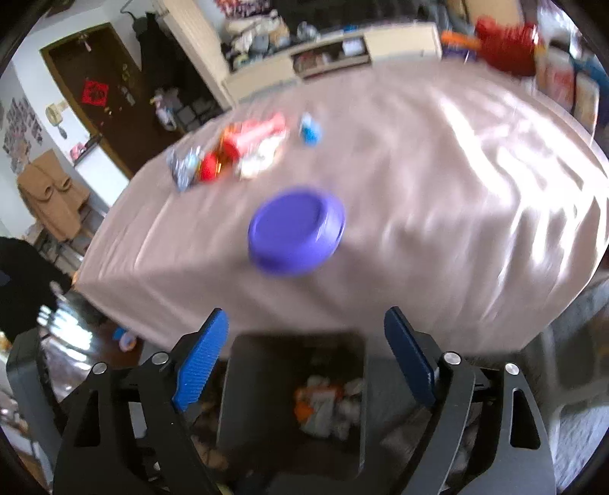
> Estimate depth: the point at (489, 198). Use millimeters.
Approx. 124mm
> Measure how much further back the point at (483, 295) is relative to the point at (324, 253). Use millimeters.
Approx. 26mm
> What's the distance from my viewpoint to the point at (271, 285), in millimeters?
Approx. 210mm
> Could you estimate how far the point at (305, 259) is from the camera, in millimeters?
Approx. 149mm
